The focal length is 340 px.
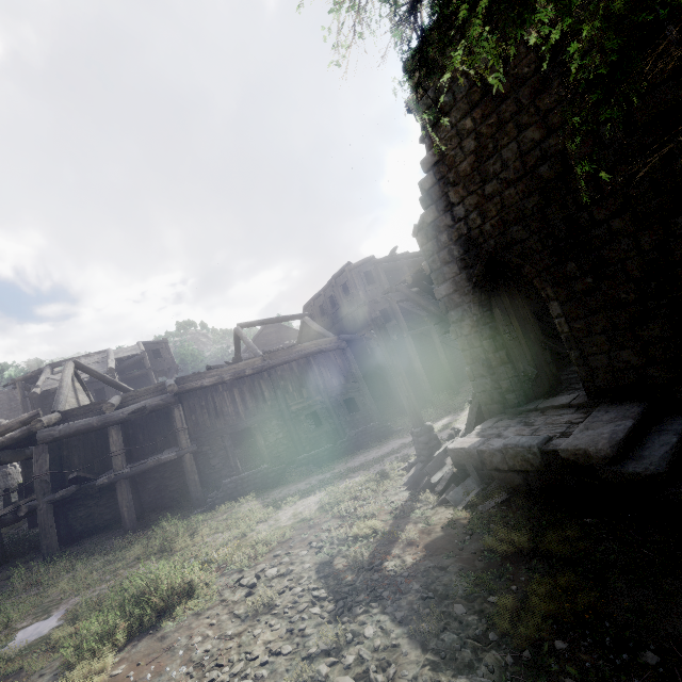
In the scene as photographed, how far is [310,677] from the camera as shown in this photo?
3.92 metres

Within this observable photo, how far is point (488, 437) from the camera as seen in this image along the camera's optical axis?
793 cm

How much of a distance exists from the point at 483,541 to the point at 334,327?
21552 mm

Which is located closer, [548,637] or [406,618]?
[548,637]

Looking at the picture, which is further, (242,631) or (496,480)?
(496,480)

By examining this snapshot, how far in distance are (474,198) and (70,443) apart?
17.6 meters

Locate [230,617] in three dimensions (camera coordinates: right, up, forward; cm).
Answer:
(-177, -444, 548)

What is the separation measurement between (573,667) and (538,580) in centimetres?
103

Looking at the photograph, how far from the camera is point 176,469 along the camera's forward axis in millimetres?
15477

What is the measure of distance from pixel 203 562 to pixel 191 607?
1800mm

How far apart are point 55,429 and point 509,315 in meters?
15.8

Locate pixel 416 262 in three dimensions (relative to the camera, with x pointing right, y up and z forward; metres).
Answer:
(5.56, 5.80, 25.25)

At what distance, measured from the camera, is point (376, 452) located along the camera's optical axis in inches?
535

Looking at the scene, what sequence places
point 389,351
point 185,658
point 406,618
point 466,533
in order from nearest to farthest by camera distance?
point 406,618 → point 185,658 → point 466,533 → point 389,351

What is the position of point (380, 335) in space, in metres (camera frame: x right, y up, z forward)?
(1.22, 0.18, 10.38)

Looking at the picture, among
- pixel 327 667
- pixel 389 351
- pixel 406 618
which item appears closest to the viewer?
pixel 327 667

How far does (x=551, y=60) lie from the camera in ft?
21.8

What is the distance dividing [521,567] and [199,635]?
4.90 metres

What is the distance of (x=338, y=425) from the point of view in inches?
741

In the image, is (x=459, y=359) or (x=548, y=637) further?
(x=459, y=359)

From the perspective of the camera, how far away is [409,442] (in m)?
13.0

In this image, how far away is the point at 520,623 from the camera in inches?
145

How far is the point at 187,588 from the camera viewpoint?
6344mm
